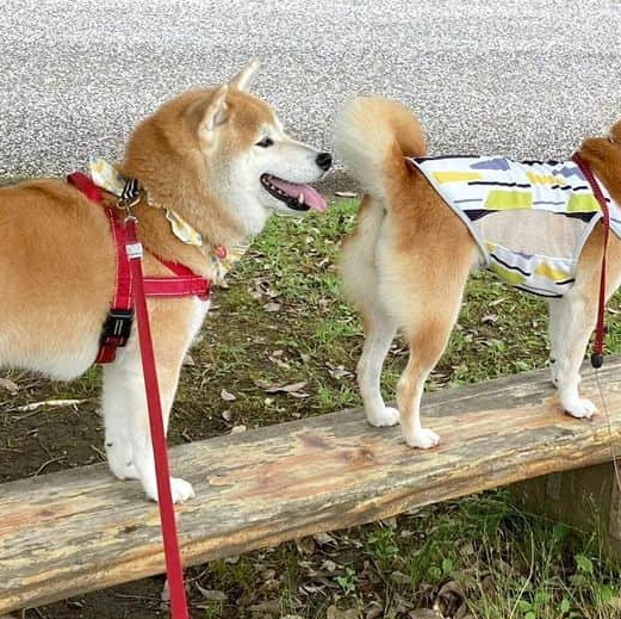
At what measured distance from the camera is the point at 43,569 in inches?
117

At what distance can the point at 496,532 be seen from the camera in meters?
4.40

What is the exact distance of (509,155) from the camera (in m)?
7.84

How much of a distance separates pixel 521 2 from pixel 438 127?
4.74 meters

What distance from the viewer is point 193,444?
3.67 m

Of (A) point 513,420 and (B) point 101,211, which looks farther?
(A) point 513,420

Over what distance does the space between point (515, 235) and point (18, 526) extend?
1.68 metres

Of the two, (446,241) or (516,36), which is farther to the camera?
(516,36)

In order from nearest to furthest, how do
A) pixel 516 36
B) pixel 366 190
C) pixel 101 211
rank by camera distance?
pixel 101 211 → pixel 366 190 → pixel 516 36

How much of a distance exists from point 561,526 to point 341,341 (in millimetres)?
1463

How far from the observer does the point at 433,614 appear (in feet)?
13.0

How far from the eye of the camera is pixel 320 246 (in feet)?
21.1

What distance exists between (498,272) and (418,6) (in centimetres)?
823

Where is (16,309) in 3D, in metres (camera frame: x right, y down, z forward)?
(-0.71, 0.00, 3.04)

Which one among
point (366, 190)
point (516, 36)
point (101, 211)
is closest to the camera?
point (101, 211)

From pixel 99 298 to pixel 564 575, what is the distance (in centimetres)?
202

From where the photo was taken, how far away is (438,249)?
12.2ft

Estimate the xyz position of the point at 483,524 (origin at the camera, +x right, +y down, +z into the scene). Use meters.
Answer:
(0.60, 0.74, 4.42)

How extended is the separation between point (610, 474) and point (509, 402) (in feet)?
1.48

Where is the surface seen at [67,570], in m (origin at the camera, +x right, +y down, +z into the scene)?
(-0.58, 0.62, 2.99)

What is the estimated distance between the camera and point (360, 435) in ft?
12.6

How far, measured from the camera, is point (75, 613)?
3854 millimetres

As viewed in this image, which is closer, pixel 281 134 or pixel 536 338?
pixel 281 134
